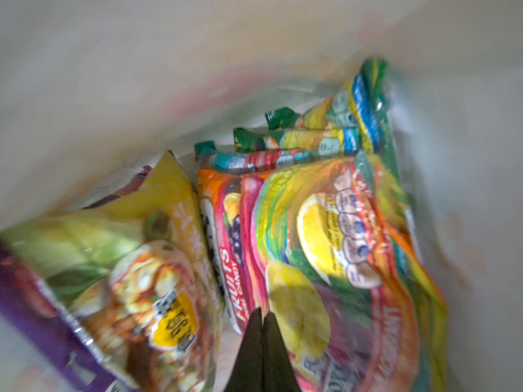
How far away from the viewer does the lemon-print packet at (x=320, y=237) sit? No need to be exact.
Close to 0.08 m.

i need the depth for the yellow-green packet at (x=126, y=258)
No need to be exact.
That's 0.09 m.

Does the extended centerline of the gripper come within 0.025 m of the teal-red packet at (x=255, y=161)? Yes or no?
no

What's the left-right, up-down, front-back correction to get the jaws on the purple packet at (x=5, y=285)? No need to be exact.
0.10 m to the left, 0.02 m up and 0.00 m forward in the gripper frame.

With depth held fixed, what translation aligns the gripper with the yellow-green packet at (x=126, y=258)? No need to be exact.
Needs 0.05 m to the left and 0.03 m up to point at the yellow-green packet at (x=126, y=258).

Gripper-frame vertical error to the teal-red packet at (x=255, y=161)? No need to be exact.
The up/down offset of the teal-red packet at (x=255, y=161) from the tool axis, in gripper coordinates, is 0.05 m up.

